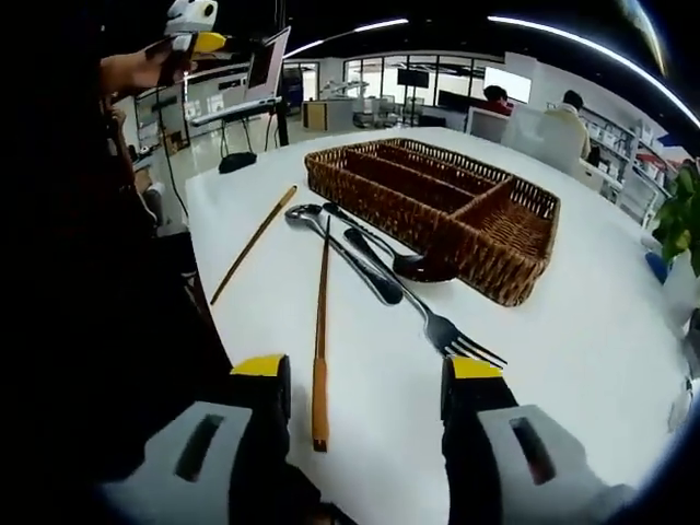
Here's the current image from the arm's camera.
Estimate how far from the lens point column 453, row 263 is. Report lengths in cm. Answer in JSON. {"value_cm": 20.5}
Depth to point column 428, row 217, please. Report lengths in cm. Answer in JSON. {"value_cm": 20.8}
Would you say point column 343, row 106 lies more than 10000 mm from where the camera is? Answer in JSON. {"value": false}
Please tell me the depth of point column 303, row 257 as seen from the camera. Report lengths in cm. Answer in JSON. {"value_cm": 22.6}
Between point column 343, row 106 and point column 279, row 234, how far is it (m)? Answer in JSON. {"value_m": 5.296}
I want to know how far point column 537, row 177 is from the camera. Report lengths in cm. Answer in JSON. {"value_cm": 53.1}
